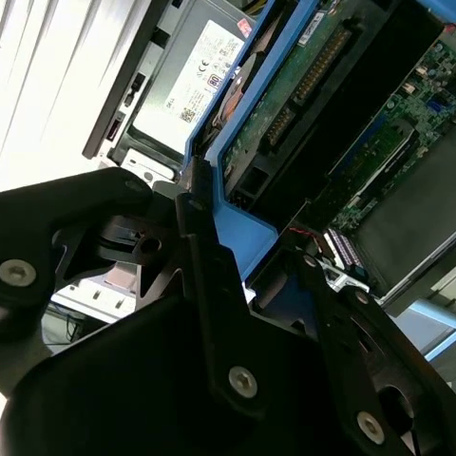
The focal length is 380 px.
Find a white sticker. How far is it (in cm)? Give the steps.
Position in the image: (214, 52)
Opposite edges: (178, 118), (226, 31)
Size in pixels = sqrt((226 - 178)^2 + (118 - 31)^2) = 99 px
Real size: about 7.4 cm
Distance from the camera = focal length * real size / size in pixels = 380 * 7.4 / 99 = 28.4 cm
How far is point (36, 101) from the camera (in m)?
0.454
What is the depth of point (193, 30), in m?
0.273
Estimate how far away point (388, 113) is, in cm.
44.5
